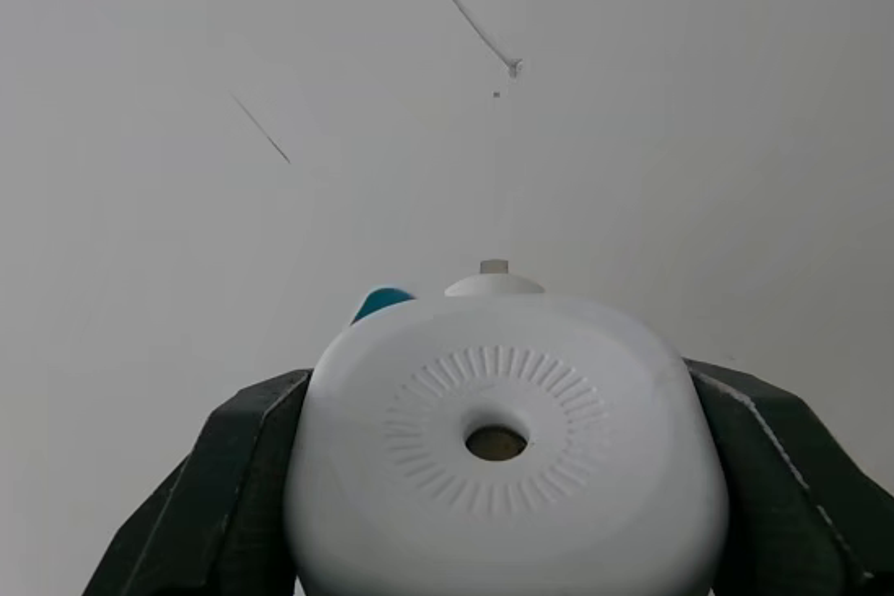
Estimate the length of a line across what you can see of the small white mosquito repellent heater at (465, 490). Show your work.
True span ≈ 5.2 cm
Opposite edges: (287, 490), (723, 490)
Apparent span = 723 - 287 = 436 px
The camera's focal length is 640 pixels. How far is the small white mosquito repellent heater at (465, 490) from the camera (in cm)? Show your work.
Distance = focal length * true span / apparent span = 640 * 5.2 / 436 = 7.6 cm
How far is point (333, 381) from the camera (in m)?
0.090
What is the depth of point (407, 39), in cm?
23.5
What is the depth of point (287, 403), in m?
0.086
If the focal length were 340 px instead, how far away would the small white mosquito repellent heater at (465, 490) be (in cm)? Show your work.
Distance = focal length * true span / apparent span = 340 * 5.2 / 436 = 4.1 cm
